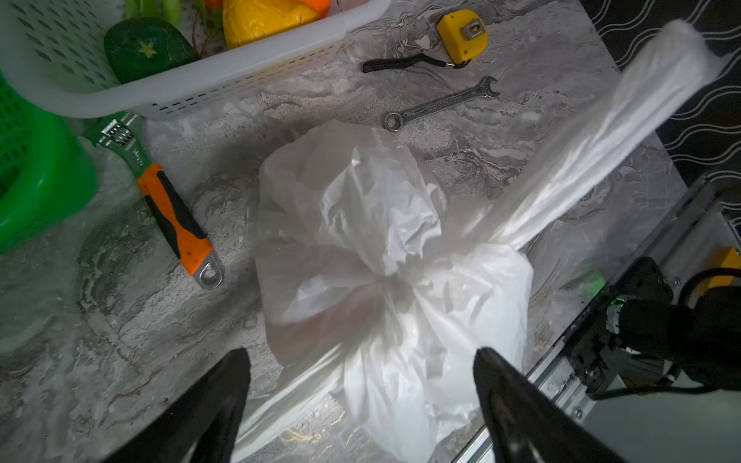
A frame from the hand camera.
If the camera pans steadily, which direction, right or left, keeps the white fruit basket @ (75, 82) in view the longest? Left
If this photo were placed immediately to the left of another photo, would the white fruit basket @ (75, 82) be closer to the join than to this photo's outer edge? No
